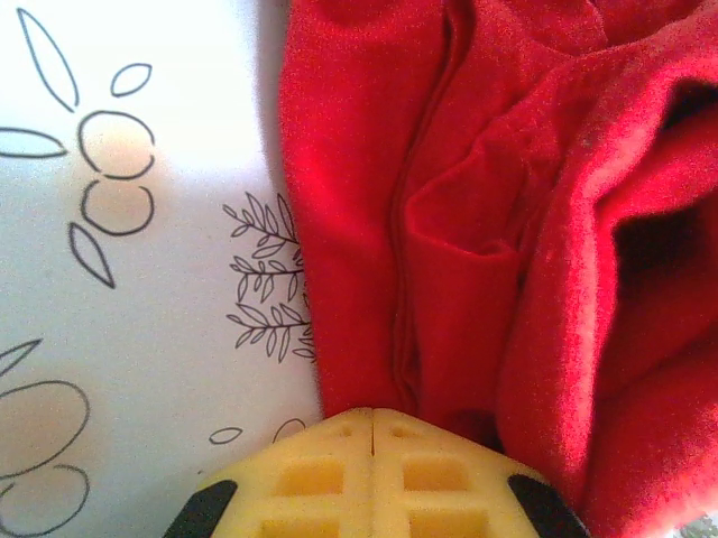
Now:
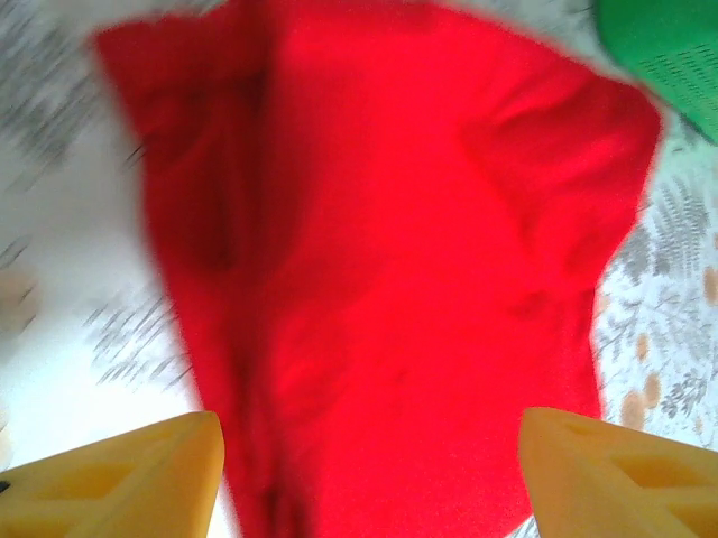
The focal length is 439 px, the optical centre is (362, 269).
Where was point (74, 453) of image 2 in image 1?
on the gripper
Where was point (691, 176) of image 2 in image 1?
hidden
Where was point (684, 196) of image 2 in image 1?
hidden
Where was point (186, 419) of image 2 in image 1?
on the gripper
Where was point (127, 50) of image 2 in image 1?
out of view
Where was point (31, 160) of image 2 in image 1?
out of view
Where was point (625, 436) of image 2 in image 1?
on the gripper
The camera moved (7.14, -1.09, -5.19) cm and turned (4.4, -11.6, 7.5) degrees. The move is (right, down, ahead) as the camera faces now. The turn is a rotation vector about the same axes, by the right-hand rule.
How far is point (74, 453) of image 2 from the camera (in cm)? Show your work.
Same point in image 1: it moves with the camera, so can't triangulate
Depth by eye ≈ 7.3 cm
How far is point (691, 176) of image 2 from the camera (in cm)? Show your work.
Same point in image 1: hidden, so can't triangulate
Depth by eye ≈ 43.3 cm
